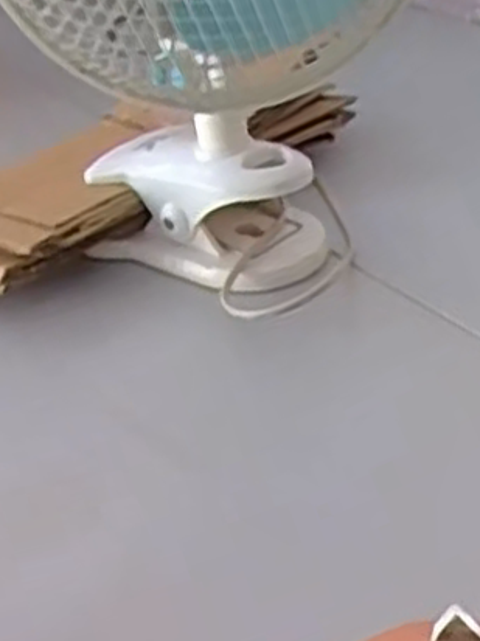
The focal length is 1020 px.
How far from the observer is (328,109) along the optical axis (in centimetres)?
70.3

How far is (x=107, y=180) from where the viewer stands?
2.026ft

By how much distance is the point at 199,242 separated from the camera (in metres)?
0.594

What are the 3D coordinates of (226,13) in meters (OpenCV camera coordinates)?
(-0.006, -0.135, 0.446)

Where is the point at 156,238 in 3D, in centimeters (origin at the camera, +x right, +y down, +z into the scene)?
(-4.9, -4.9, 60.9)

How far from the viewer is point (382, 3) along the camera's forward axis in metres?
0.492

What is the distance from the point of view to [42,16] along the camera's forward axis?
48.8 cm

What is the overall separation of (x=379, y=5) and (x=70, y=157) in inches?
9.94

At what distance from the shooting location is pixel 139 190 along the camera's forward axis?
2.032 ft

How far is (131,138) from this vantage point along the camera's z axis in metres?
0.634

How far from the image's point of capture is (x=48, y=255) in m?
0.575

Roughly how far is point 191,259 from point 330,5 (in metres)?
0.186

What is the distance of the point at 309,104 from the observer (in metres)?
0.688

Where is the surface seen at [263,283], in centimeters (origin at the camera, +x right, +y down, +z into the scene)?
(1.4, -2.2, 57.9)
